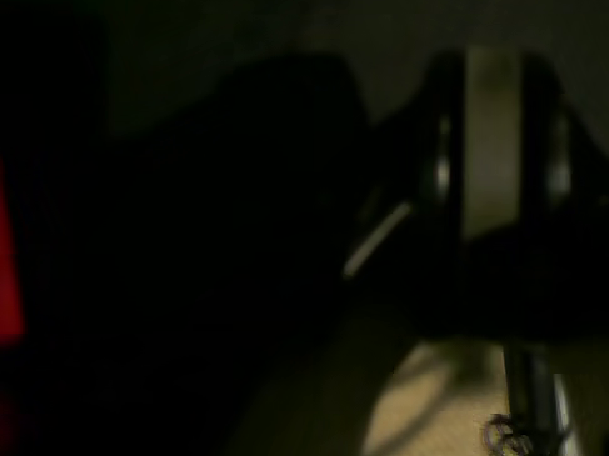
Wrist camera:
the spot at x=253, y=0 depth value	6.9 in
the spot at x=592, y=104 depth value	6.8 in
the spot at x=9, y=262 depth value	7.3 in
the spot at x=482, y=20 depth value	6.8 in
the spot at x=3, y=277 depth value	7.3 in
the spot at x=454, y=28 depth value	6.8 in
